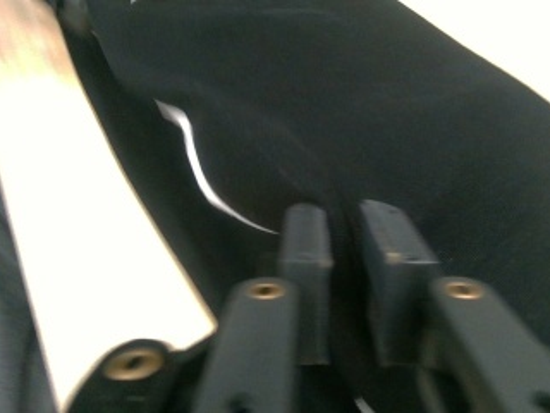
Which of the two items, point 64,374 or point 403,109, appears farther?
point 403,109

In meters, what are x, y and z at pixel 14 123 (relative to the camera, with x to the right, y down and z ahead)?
(-0.134, -0.043, 0.204)

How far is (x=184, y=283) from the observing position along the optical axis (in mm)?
157

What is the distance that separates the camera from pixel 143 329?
0.14m

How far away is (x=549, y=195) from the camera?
167 mm

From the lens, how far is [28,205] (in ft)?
0.60

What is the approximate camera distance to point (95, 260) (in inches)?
6.61

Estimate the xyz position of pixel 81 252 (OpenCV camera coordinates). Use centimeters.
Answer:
(-8.4, 2.0, 17.0)

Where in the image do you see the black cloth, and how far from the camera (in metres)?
[425, 129], 0.185 metres

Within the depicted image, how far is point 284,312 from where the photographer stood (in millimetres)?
64

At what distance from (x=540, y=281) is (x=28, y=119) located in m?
0.26

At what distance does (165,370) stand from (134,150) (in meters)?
0.15

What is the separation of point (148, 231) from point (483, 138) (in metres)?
0.17

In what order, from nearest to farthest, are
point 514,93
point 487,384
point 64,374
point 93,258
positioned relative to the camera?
point 487,384
point 64,374
point 93,258
point 514,93

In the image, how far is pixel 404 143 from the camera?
0.595 ft

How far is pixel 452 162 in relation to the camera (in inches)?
6.90

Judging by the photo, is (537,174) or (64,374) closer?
(64,374)

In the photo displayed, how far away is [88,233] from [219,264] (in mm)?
65
